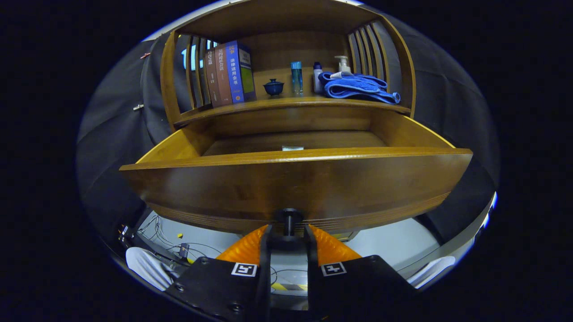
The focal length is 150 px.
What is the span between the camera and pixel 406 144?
229 mm

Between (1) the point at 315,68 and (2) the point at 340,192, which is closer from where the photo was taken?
(2) the point at 340,192

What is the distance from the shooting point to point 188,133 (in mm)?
273

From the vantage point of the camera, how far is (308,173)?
0.341ft

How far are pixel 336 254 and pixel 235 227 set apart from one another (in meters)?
0.110

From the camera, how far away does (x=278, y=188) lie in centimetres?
11.3

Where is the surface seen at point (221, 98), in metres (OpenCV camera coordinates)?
(-0.219, -0.252, 0.383)

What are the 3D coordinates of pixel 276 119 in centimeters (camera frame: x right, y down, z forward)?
(-3.6, -14.4, 37.0)

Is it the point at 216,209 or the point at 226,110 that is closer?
the point at 216,209

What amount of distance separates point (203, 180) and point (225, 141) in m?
0.307

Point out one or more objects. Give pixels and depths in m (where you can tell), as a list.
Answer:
- shelf [290,103]: 0.236 m
- drawer knob [288,219]: 0.123 m
- wooden drawer [295,179]: 0.107 m
- small packet [292,148]

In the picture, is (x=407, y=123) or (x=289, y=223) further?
(x=407, y=123)

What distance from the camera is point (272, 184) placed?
11.1 centimetres

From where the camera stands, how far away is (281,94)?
450 mm

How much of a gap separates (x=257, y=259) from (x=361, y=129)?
1.399ft

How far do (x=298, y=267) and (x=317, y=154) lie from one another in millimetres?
769

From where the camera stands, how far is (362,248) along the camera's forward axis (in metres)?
0.603

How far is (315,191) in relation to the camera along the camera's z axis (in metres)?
0.113
